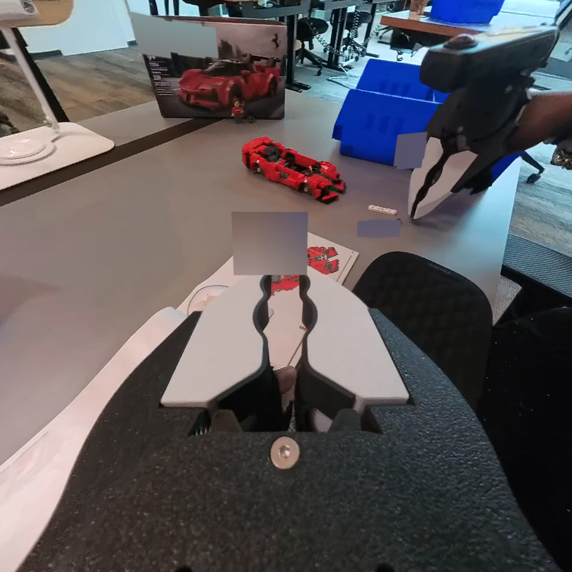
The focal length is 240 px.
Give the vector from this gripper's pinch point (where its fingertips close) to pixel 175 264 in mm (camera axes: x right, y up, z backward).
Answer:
(-124, 15, -125)

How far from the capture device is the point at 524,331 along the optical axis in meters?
0.237

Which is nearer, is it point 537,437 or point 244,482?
point 244,482

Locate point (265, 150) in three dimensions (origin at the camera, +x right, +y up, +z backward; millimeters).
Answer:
(-33, 216, -382)

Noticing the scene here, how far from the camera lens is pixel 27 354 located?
7.94 inches

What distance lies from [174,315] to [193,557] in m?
0.204

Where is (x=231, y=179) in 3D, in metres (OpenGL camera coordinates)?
(-0.086, 0.168, -0.380)

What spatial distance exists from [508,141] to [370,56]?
5.389m

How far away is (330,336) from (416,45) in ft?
6.831

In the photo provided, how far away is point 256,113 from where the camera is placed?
0.523 meters

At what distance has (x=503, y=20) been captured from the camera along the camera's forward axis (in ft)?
4.601

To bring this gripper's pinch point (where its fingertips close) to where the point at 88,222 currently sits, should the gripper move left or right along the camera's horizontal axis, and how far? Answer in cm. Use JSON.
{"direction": "left", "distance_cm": 24.8}

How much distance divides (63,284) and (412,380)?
0.319m

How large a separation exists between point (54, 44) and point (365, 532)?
5276 mm

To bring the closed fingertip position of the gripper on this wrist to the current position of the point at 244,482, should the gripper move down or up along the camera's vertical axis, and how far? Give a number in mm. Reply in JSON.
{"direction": "down", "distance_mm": 46}

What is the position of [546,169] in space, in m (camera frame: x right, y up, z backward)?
(2.113, 0.942, -1.944)

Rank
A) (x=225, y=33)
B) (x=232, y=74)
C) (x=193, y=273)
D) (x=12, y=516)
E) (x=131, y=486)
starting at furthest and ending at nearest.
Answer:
(x=232, y=74), (x=225, y=33), (x=193, y=273), (x=12, y=516), (x=131, y=486)

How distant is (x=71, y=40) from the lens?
3171 millimetres

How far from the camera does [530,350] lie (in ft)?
0.723

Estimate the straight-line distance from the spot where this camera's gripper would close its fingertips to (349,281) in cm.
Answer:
14.4

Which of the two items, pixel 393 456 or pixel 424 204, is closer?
pixel 393 456

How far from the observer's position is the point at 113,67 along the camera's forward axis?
2.985 metres

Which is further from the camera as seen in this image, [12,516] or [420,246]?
[420,246]

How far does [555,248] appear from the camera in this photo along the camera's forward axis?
1362 mm

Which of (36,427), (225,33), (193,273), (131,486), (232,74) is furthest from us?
(232,74)

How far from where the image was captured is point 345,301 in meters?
0.100

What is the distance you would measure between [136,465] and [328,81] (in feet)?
13.422
